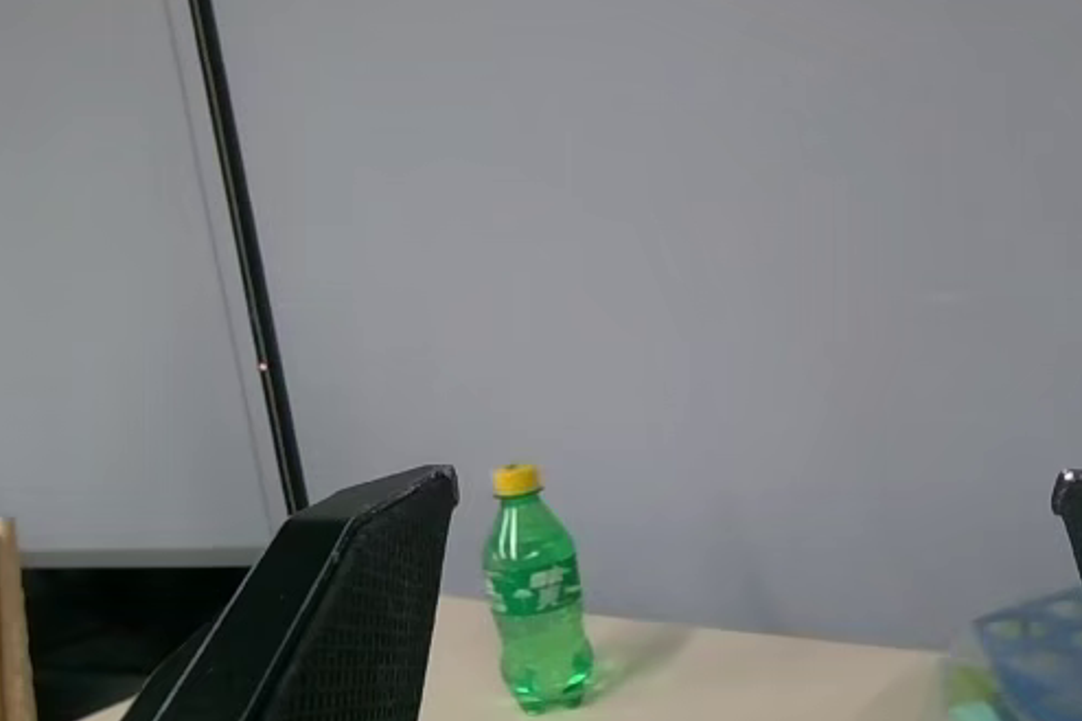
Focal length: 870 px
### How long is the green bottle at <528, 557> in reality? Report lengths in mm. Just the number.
164

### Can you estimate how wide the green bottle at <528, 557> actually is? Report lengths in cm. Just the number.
6

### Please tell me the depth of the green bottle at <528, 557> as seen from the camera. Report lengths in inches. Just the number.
22

